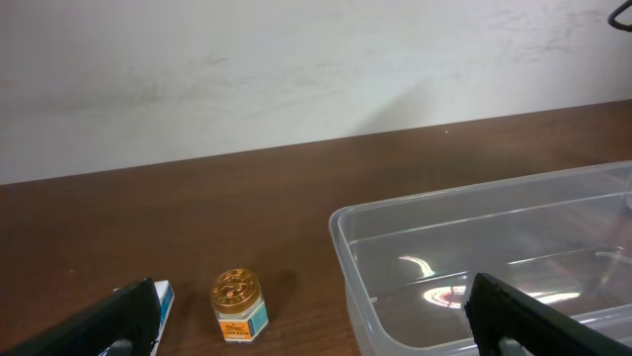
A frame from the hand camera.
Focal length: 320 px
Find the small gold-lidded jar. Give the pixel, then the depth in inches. (239, 304), 10 inches
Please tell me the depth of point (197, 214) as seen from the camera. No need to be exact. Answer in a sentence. I'd estimate 17 inches.
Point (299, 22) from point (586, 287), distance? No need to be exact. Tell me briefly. Around 20 inches.
